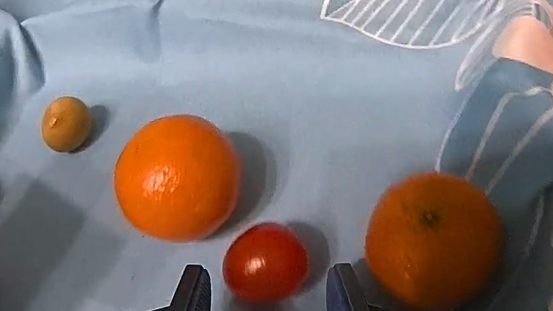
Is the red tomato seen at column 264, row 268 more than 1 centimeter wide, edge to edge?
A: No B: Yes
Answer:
B: Yes
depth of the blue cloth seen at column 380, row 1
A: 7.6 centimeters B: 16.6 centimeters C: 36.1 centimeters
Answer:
B: 16.6 centimeters
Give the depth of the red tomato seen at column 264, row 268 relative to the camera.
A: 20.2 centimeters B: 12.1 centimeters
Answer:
B: 12.1 centimeters
